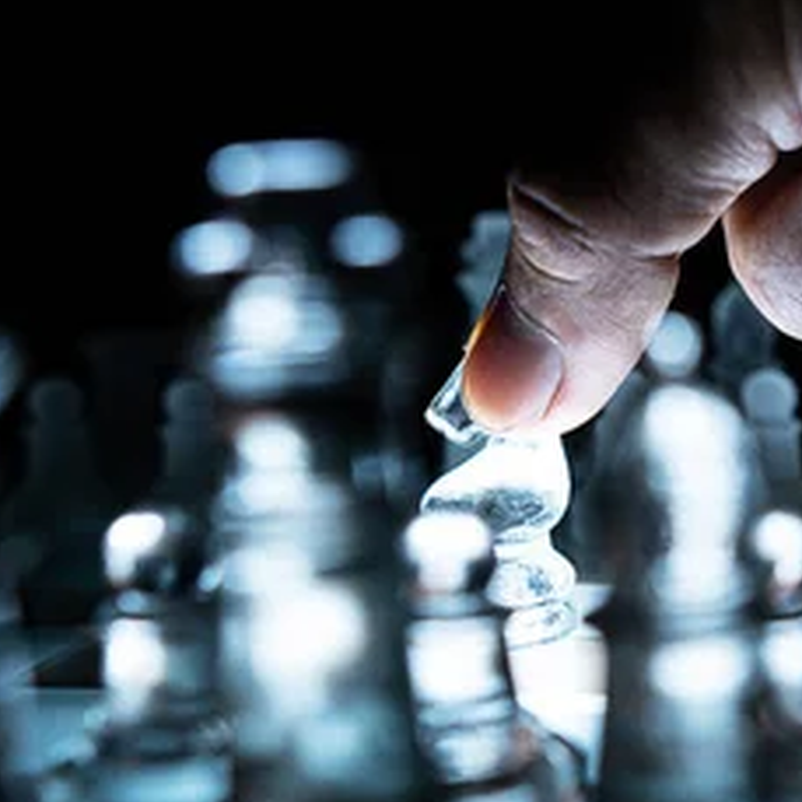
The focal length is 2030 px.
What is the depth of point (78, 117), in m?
0.332
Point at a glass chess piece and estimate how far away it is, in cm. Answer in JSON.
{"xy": [152, 737], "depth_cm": 17.8}
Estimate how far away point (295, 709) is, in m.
0.156
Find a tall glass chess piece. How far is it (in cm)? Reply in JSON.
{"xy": [513, 516], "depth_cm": 23.8}
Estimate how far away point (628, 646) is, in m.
0.163
